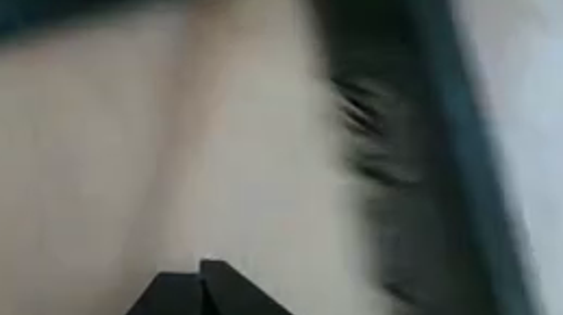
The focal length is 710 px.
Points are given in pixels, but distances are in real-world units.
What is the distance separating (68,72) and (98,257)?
2.7 cm

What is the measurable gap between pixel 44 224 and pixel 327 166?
45mm

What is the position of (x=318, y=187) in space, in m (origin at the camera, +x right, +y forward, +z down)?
(0.005, 0.112, 0.005)

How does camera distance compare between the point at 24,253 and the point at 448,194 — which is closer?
the point at 24,253

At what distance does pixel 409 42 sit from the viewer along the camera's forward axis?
12.1cm

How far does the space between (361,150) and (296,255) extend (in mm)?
20

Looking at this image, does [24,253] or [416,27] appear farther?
[416,27]

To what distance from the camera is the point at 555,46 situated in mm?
133

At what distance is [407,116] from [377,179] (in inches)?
0.46

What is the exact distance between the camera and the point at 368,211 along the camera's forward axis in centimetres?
11.5

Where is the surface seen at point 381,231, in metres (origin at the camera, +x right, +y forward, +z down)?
(0.015, 0.115, 0.011)

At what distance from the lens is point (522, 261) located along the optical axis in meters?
0.123

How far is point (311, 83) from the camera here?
0.379 ft

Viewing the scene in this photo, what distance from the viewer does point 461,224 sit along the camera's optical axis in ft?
0.393

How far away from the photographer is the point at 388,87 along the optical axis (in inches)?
4.69

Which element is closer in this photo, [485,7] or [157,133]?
[157,133]

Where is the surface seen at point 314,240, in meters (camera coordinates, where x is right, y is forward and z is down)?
(0.004, 0.111, 0.013)

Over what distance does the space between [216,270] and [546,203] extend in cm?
5.9

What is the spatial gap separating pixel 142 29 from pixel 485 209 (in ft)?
0.203

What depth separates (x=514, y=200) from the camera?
4.90 inches

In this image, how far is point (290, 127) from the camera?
113 millimetres
